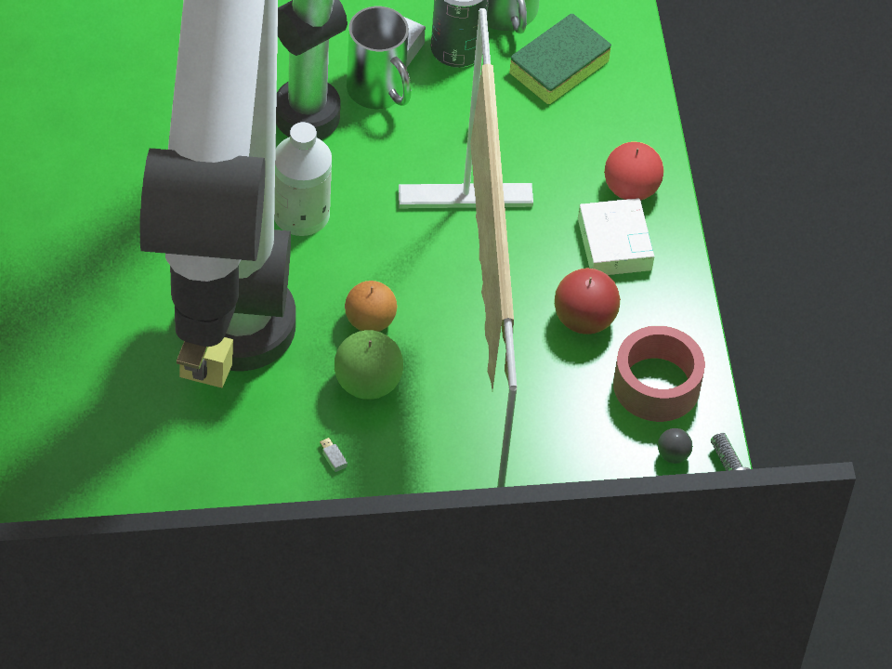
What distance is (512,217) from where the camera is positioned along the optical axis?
3743mm

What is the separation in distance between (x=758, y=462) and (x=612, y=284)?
762 mm

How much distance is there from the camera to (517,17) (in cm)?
389.2

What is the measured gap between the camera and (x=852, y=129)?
4654 mm

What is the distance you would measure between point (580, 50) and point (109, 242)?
63.3cm

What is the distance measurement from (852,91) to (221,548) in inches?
75.16

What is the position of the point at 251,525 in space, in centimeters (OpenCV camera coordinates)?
(-18.9, 18.5, 304.6)

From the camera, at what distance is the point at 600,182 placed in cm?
378.1

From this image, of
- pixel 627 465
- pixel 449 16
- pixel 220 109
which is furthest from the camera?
pixel 449 16

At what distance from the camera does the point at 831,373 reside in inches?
173.06

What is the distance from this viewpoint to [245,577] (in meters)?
3.125

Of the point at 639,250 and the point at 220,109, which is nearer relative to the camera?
the point at 220,109

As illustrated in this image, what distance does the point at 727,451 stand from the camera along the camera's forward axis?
11.606 ft

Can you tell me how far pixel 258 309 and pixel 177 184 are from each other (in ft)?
2.060

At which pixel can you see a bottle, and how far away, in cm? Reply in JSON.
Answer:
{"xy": [302, 182], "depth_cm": 362.8}

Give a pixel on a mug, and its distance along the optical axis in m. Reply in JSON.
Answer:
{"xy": [378, 59], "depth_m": 3.752}

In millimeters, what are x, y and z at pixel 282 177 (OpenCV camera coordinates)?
(-189, -182, 3633)

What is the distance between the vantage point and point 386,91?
12.483ft

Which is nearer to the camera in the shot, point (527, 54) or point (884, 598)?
point (527, 54)
